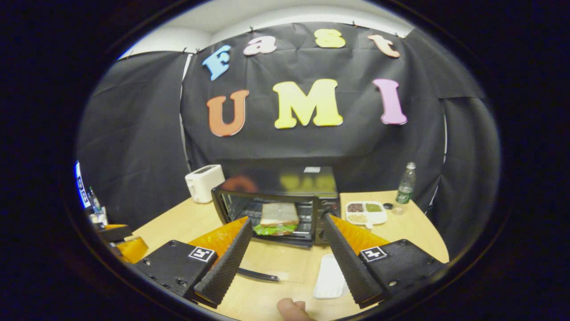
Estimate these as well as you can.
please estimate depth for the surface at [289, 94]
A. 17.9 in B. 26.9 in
B
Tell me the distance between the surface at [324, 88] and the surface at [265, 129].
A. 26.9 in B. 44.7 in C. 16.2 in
C
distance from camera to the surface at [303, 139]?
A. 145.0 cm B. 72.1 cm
B
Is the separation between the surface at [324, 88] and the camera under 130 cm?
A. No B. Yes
B
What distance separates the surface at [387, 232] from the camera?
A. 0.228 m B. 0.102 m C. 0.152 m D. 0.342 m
D
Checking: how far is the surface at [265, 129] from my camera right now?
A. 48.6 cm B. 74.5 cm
B
